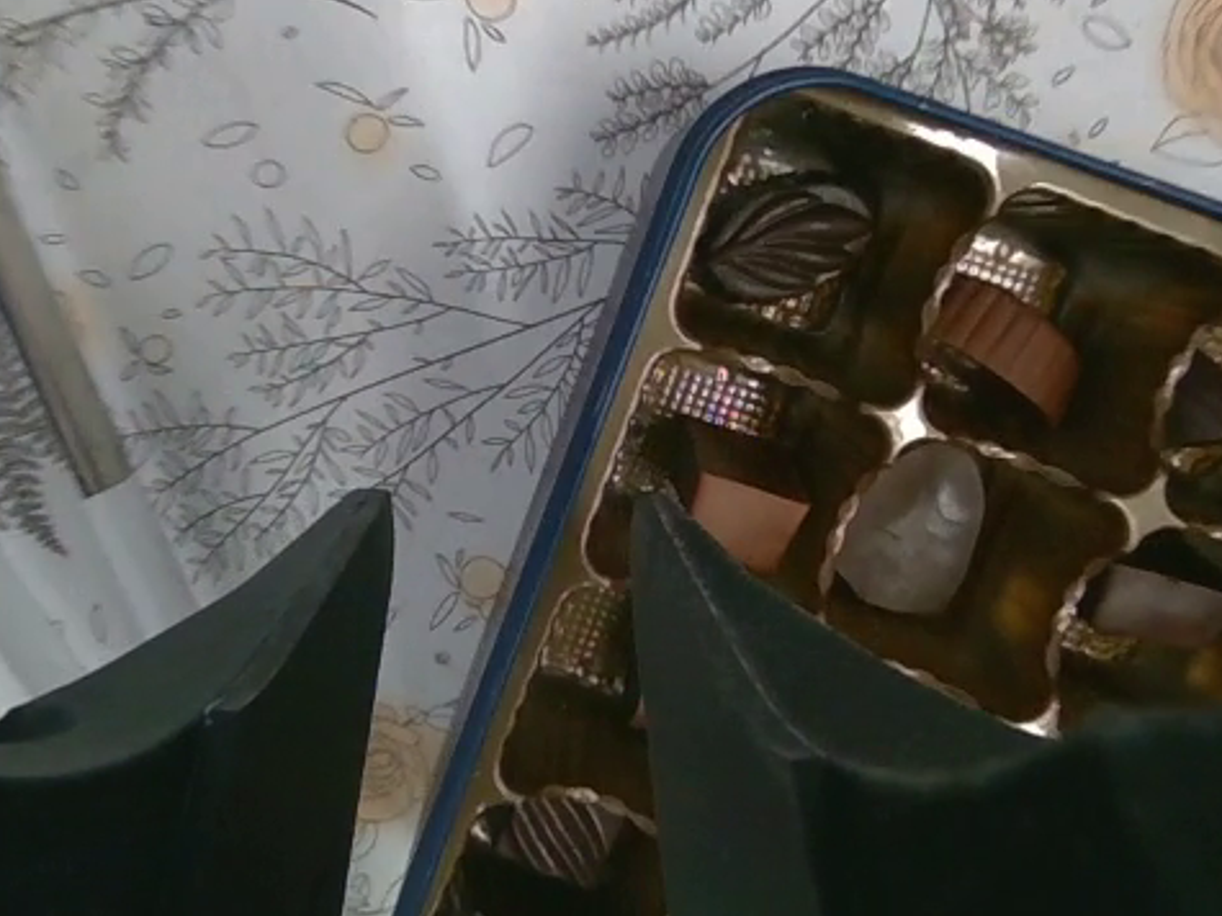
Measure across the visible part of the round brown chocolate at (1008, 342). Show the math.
Actual size ≈ 2.8 cm
Edges: (943, 298), (1075, 388)
Apparent size = √((1075 − 943)² + (388 − 298)²) = 160 px
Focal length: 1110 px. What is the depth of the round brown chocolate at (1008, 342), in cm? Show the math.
Distance = focal length × actual size ÷ apparent size = 1110 × 2.8 ÷ 160 = 19.4 cm
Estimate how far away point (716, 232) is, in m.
0.206
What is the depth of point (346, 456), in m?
0.236
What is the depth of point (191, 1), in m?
0.224
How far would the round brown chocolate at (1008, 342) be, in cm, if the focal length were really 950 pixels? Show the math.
Distance = focal length × actual size ÷ apparent size = 950 × 2.8 ÷ 160 = 16.6 cm
